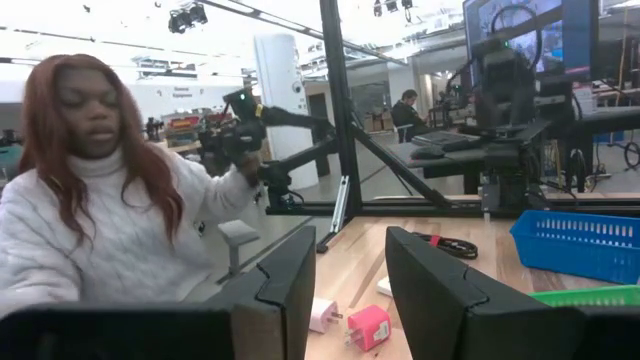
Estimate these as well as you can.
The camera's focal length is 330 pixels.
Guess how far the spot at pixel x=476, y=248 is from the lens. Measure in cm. 55.4 cm.
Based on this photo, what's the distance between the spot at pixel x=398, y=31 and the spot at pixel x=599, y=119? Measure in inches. About 139.0 in, straight-line.
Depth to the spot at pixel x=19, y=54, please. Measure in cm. 355.2 cm.
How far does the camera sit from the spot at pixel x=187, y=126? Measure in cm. Looks like 351.6 cm.
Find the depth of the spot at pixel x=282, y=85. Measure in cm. Looks like 381.0 cm.
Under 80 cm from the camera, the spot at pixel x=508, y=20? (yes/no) no
